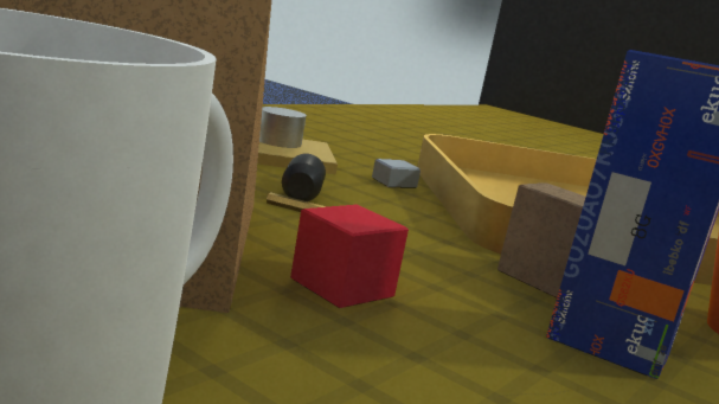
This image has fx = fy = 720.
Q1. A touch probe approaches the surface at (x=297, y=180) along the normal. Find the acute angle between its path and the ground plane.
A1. 1 deg

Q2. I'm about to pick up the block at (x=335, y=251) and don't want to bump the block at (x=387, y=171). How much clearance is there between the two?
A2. 17.9 cm

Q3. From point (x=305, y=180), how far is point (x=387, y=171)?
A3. 10.1 cm

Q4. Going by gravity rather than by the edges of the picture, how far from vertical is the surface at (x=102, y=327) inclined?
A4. 3 deg

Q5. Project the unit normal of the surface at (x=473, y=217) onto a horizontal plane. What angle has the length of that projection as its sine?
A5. 90 deg

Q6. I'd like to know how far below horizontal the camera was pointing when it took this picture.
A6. 15 deg

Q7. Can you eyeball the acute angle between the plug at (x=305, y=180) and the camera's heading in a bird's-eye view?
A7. 1 deg

